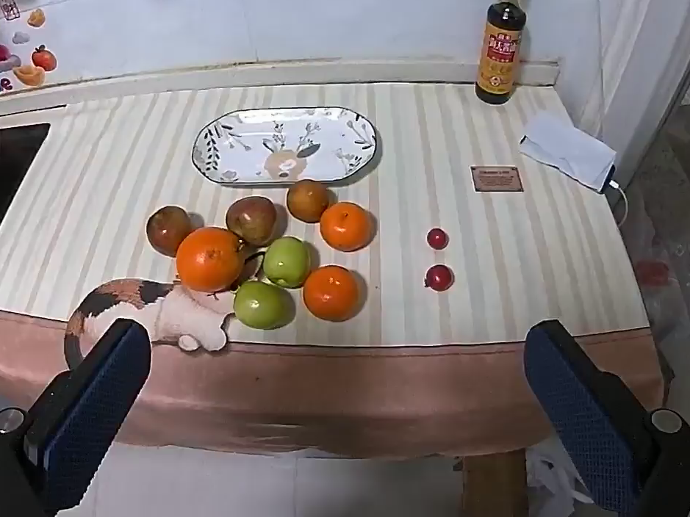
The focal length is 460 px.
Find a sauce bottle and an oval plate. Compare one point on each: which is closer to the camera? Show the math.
Sauce bottle: at (504, 17), depth ≈ 62.9 cm
Oval plate: at (324, 143), depth ≈ 69.7 cm
Depths: 62.9 < 69.7
Closer to the camera: sauce bottle
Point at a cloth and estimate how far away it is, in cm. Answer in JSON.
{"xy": [552, 140], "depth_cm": 65.8}
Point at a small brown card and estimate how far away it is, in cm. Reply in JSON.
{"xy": [487, 176], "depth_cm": 64.9}
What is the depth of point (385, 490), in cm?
100.6
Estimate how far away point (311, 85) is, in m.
0.804
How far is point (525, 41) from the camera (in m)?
0.726
